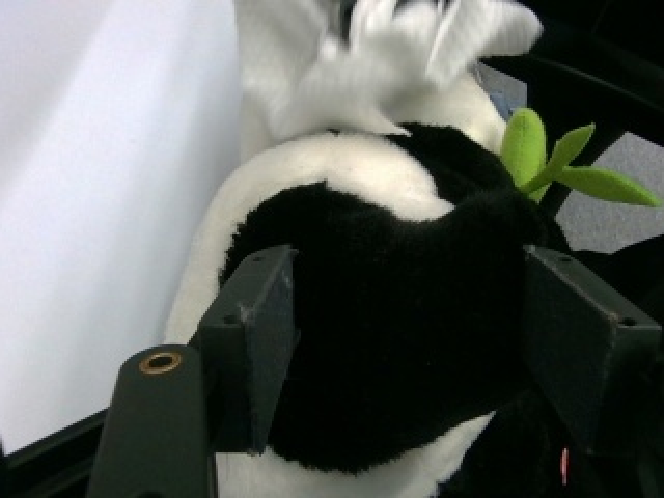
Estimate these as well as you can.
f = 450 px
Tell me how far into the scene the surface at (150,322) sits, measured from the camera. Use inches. 9.0 inches.
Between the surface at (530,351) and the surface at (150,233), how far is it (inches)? 8.5 inches.
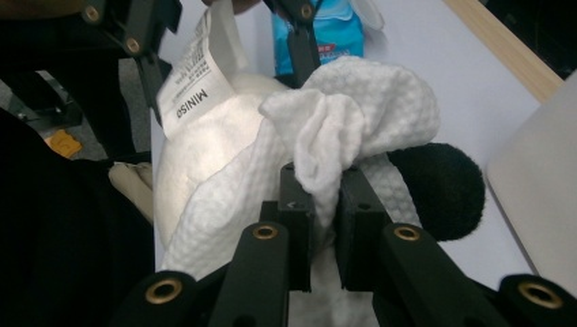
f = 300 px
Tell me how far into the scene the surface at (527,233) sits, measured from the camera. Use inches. 11.1 inches.
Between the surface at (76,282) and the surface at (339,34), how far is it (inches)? 16.1 inches.
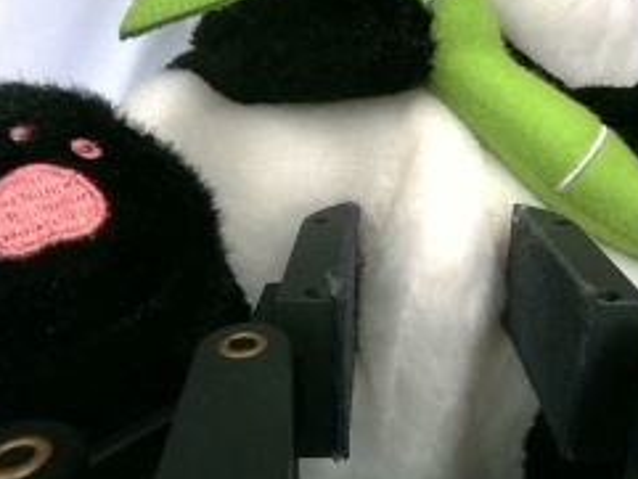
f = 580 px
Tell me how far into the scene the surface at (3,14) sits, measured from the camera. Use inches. 10.6 inches.
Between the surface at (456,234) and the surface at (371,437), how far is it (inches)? 1.4 inches.
